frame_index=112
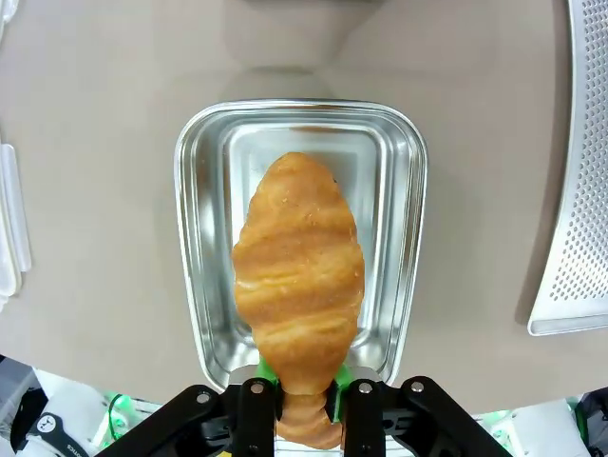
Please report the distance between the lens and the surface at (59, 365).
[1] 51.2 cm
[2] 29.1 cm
[2] 29.1 cm
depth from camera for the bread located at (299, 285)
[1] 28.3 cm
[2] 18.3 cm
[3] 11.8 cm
[3] 11.8 cm
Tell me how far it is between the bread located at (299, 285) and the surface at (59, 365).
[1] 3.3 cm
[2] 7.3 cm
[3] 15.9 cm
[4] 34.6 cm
[4] 34.6 cm
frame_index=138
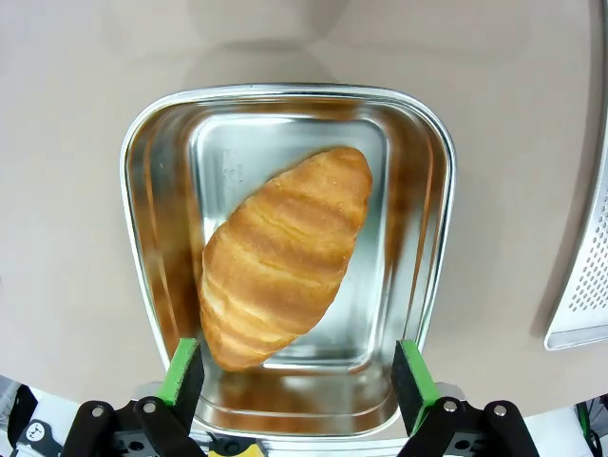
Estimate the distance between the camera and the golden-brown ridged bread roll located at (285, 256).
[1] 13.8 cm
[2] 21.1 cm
[1] 13.8 cm
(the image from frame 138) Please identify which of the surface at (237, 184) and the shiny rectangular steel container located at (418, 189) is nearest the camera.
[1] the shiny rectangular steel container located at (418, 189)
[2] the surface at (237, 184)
[1] the shiny rectangular steel container located at (418, 189)
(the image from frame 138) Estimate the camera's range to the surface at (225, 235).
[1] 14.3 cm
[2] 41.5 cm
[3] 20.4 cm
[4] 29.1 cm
[1] 14.3 cm
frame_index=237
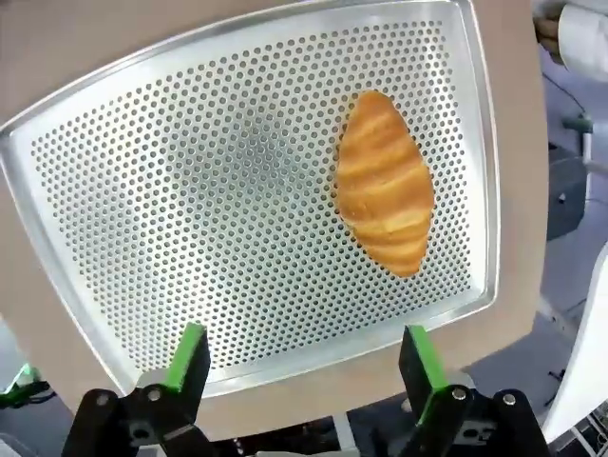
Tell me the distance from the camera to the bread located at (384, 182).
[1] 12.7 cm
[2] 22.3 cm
[2] 22.3 cm
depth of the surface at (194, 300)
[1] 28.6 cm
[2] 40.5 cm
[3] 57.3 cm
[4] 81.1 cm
[1] 28.6 cm
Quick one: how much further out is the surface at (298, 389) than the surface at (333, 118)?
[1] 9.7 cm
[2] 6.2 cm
[1] 9.7 cm
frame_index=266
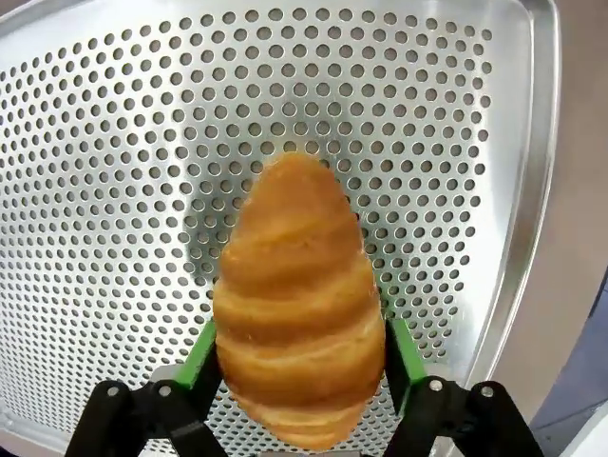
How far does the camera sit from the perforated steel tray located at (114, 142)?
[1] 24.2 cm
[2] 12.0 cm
[2] 12.0 cm
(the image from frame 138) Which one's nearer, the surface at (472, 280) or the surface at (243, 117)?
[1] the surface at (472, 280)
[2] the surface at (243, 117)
[2] the surface at (243, 117)
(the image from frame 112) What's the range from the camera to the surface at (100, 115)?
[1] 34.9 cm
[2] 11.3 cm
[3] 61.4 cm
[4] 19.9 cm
[4] 19.9 cm
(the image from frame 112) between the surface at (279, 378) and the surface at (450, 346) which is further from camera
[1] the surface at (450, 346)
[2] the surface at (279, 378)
[1] the surface at (450, 346)
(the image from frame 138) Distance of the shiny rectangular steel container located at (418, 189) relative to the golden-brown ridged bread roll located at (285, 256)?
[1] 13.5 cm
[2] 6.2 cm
[2] 6.2 cm
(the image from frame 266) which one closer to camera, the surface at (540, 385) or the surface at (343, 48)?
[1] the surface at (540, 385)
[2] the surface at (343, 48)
[2] the surface at (343, 48)
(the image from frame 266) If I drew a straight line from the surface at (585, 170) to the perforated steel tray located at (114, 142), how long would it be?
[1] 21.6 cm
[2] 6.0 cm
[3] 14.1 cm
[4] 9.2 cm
[1] 21.6 cm
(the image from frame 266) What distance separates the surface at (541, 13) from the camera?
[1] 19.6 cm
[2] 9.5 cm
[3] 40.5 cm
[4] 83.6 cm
[2] 9.5 cm
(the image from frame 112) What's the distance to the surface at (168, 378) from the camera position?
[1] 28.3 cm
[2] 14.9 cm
[1] 28.3 cm
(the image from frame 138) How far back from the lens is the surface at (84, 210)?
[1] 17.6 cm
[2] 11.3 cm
[1] 17.6 cm
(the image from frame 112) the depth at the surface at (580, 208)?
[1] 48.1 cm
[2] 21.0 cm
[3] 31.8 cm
[2] 21.0 cm
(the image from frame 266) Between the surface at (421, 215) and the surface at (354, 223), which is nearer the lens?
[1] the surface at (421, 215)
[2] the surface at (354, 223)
[2] the surface at (354, 223)
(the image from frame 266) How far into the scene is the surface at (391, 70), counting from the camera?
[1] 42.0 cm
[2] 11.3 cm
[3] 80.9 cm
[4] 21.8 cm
[2] 11.3 cm
